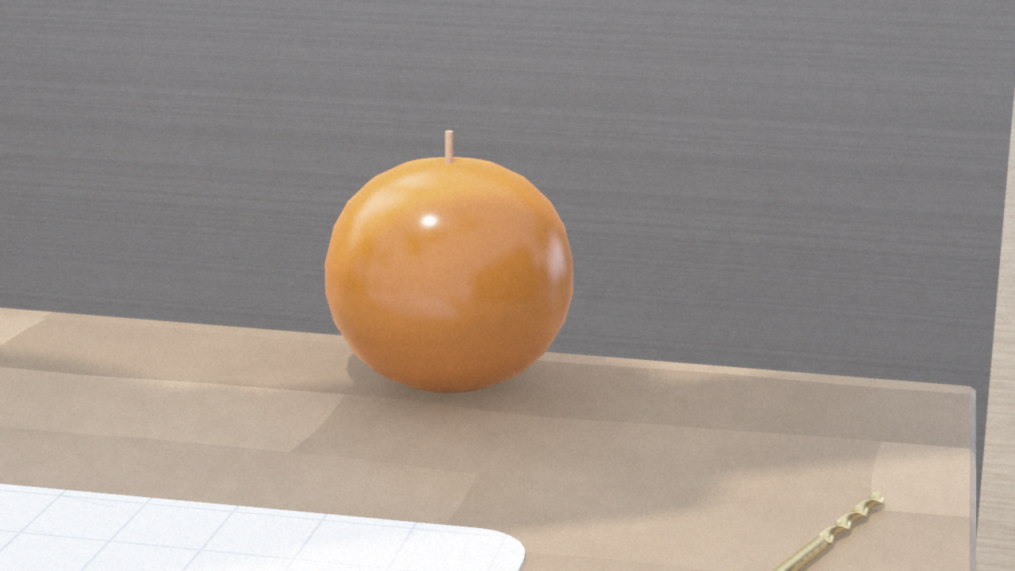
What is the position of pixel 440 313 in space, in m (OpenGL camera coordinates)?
(-0.021, -0.009, -0.599)

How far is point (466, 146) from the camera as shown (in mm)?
837

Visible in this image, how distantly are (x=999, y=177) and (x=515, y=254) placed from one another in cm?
27.4

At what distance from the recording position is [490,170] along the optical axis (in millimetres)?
624

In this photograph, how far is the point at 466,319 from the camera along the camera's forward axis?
1.970 ft

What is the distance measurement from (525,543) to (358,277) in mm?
120

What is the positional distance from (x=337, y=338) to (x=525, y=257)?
11.1cm

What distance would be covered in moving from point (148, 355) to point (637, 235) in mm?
244

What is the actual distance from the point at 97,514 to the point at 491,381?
0.141 m

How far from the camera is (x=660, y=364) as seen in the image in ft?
2.188

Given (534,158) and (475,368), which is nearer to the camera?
(475,368)

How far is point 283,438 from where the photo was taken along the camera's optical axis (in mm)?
599

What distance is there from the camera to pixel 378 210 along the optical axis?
2.003 ft

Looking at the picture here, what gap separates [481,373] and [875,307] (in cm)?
26.0

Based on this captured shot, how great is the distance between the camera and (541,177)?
834 mm

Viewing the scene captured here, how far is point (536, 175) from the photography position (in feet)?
2.737

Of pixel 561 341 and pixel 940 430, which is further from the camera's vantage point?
pixel 561 341

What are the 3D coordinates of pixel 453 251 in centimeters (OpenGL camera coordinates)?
(-1.7, 1.0, -59.8)

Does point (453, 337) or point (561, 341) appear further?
point (561, 341)

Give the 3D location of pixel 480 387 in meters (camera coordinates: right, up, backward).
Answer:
(-0.009, -0.033, -0.627)

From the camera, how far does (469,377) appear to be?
61.6cm
